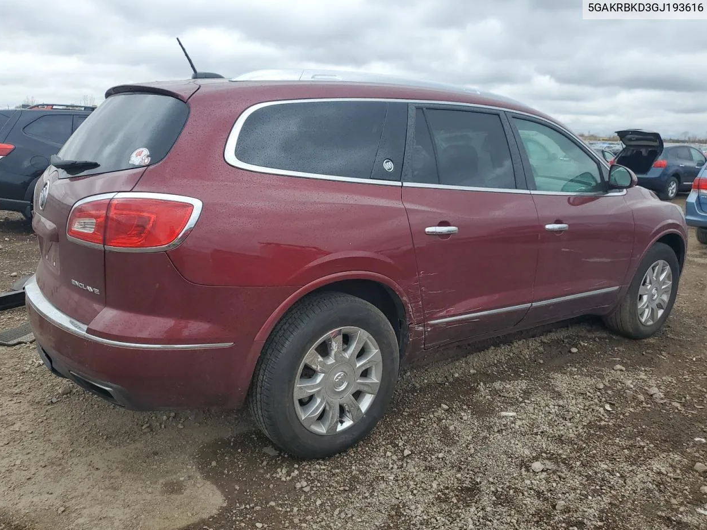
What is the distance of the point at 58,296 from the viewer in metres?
2.61

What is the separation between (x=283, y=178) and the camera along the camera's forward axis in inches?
100

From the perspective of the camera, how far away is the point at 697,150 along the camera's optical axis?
52.8ft

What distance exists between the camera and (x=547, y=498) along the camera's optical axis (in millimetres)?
2580

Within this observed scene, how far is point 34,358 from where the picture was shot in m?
3.78

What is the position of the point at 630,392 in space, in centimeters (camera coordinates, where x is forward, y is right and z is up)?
(366, 171, -79)

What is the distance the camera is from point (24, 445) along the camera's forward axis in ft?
9.47

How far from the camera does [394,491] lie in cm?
262

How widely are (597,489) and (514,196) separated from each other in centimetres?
162

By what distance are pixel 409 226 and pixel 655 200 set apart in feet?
8.51

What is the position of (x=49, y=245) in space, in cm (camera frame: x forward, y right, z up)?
(268, -138, 9)

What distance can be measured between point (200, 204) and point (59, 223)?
0.72m

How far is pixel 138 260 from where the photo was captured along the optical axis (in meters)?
2.26

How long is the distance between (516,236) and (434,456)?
1.33m

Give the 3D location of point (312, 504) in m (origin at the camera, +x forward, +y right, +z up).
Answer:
(2.53, -0.17, -1.02)

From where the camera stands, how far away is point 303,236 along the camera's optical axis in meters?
2.51

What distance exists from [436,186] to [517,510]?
1579mm

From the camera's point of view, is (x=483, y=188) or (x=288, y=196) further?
(x=483, y=188)

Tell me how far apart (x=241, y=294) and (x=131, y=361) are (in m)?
0.50

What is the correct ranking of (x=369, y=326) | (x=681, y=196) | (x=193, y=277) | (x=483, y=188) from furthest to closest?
1. (x=681, y=196)
2. (x=483, y=188)
3. (x=369, y=326)
4. (x=193, y=277)

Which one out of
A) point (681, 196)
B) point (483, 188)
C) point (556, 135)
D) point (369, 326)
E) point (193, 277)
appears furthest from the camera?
point (681, 196)

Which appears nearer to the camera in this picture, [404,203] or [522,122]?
[404,203]

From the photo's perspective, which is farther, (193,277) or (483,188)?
(483,188)
